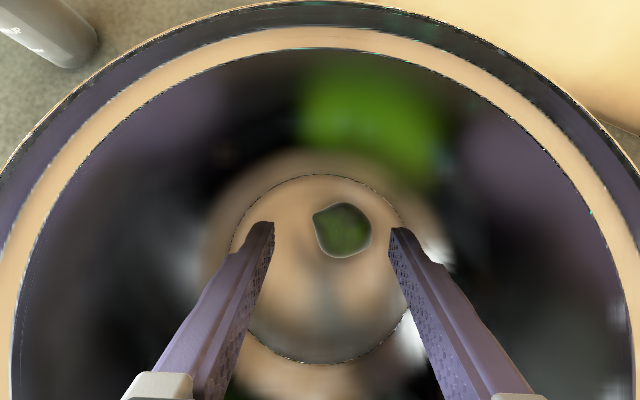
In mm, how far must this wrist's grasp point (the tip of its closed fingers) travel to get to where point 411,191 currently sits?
68

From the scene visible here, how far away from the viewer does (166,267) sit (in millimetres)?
164

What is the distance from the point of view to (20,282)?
0.088 metres

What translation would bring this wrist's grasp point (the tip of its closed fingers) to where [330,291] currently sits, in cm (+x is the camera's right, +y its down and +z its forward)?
(0.2, 5.5, 8.8)

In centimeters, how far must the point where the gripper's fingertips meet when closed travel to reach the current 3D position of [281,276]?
10.6

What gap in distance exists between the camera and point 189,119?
11.2cm

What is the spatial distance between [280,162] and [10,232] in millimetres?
140

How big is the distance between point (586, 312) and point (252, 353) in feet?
0.671

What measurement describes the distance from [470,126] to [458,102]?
12 millimetres

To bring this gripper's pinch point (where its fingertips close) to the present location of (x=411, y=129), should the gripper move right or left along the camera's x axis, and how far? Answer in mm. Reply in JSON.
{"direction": "right", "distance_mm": 33}

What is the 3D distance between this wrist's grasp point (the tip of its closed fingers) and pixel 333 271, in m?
0.098

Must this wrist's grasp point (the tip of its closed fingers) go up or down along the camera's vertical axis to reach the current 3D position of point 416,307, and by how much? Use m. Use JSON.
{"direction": "down", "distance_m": 0.019}

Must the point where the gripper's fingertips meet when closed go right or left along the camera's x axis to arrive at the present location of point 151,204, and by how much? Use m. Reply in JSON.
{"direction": "left", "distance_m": 0.080}

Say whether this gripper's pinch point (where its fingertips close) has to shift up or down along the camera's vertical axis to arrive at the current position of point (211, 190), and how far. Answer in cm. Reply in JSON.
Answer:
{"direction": "up", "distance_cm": 2.6}

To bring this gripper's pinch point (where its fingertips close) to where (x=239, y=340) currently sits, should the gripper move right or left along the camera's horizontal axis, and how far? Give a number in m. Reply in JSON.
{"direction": "left", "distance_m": 0.032}

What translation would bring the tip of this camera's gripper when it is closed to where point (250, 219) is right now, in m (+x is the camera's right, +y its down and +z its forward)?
(-0.066, -0.004, 0.094)

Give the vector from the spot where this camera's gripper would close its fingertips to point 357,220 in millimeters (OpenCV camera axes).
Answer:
(21, -6, 55)

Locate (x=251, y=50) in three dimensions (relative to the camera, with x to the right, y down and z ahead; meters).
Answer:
(-0.021, -0.045, 0.093)

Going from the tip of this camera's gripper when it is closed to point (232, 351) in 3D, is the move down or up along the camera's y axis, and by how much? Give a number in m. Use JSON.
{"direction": "down", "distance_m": 0.024}

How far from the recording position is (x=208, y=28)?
8.7 centimetres
